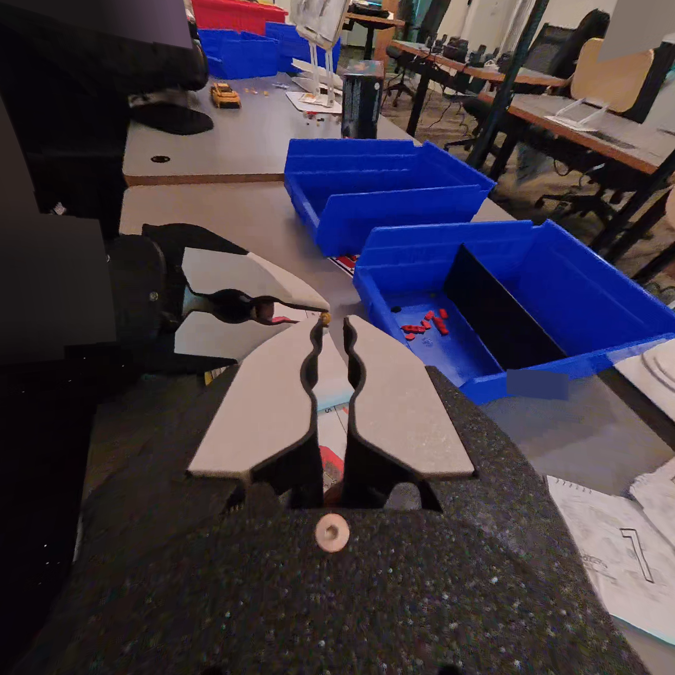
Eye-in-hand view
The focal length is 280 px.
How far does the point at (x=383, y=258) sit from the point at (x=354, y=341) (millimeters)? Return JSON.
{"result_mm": 283}
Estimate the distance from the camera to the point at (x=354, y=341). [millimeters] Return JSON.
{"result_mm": 106}
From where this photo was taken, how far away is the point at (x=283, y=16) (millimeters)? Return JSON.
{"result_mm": 1296}
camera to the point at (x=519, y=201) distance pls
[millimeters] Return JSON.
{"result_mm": 2293}
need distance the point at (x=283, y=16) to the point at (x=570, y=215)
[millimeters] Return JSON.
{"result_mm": 2277}
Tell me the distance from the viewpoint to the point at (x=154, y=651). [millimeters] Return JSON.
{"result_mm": 38}
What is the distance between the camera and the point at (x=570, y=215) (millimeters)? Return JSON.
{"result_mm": 2175}
